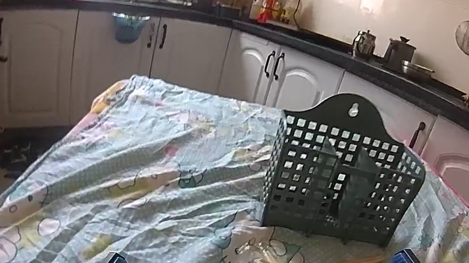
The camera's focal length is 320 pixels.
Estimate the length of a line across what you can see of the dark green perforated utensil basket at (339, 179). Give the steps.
Actual size ≈ 17.5 cm
Opposite edges: (333, 236), (361, 96)
Size in the image = √((361 − 333)² + (236 − 96)²) = 143 px
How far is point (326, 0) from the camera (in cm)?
175.4
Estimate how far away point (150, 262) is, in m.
0.270
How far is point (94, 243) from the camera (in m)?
0.267
